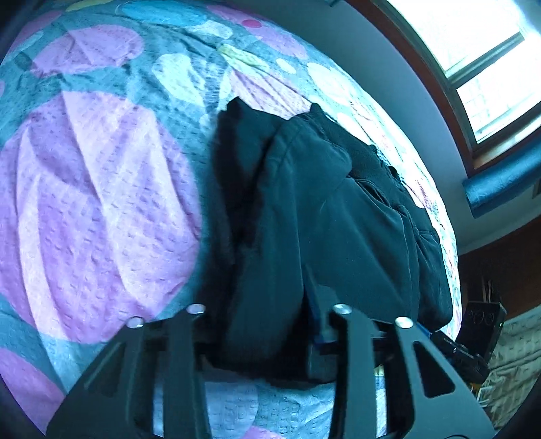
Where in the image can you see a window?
(473, 51)

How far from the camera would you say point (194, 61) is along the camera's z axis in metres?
0.165

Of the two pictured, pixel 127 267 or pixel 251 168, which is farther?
pixel 251 168

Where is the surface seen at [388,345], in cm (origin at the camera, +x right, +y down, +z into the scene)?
(4.6, 5.0, 6.2)

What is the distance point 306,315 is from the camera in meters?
0.092

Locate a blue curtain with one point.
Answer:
(500, 189)

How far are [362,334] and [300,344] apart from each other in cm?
3.6

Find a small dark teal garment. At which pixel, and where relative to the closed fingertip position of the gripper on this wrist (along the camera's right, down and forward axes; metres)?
(321, 209), offset (0.040, -0.043, 0.031)

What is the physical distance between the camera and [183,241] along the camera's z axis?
0.109m

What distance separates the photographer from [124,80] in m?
0.112

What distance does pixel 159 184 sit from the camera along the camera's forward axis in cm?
11.1

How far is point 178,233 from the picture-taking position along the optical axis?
0.356 feet

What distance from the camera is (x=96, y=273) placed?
73 mm

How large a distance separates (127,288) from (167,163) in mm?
79

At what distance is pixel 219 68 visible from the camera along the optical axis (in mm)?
180

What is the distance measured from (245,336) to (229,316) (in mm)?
11

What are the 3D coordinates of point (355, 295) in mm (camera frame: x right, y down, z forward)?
(65, 58, 145)

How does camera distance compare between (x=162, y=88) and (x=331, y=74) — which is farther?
(x=331, y=74)

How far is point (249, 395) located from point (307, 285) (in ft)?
0.273

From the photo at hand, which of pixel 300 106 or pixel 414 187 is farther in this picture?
pixel 414 187
